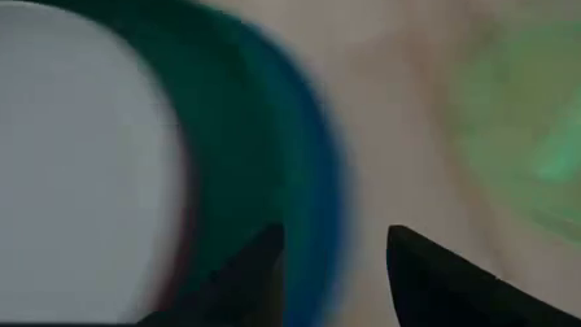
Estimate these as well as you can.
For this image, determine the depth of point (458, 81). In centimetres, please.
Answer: 24.2 cm
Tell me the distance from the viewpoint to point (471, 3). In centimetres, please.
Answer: 26.0 cm
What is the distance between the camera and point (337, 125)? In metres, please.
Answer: 0.240 m
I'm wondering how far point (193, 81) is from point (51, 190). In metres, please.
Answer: 0.088 m
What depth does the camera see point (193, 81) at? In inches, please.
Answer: 8.9 in
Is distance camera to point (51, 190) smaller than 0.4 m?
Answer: Yep
